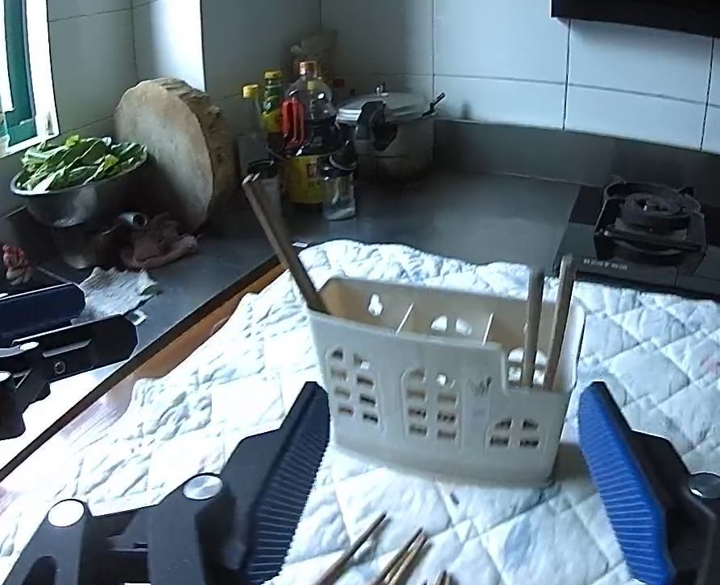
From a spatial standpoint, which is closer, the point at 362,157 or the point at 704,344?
the point at 704,344

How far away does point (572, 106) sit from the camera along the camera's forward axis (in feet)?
3.231

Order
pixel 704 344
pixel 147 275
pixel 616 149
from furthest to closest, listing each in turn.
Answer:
pixel 616 149, pixel 147 275, pixel 704 344

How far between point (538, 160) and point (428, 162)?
25.6 centimetres

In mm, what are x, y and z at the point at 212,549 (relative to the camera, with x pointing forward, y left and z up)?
(75, 27, -44)

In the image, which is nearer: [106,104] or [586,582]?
[586,582]

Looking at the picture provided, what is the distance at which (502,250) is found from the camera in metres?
0.771

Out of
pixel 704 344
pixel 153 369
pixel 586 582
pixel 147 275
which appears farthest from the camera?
pixel 147 275

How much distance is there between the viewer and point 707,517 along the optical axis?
65 millimetres

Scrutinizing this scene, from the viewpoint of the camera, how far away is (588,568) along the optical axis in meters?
0.284

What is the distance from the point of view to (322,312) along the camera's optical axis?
360 millimetres

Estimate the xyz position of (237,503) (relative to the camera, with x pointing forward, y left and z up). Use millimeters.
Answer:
(85, 24, -39)

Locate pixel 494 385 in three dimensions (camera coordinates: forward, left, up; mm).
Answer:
(313, -87, -62)

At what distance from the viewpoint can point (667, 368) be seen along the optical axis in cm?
44.7

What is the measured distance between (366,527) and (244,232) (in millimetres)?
662

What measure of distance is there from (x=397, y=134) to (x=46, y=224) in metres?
0.726

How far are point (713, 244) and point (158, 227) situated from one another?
1029 millimetres

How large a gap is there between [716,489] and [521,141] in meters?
1.102

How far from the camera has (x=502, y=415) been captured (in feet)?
1.073

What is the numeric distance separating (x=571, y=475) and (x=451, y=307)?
17.3 cm

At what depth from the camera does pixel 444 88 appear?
1119mm

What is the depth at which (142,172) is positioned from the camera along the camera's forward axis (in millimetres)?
855

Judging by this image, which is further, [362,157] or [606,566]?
[362,157]
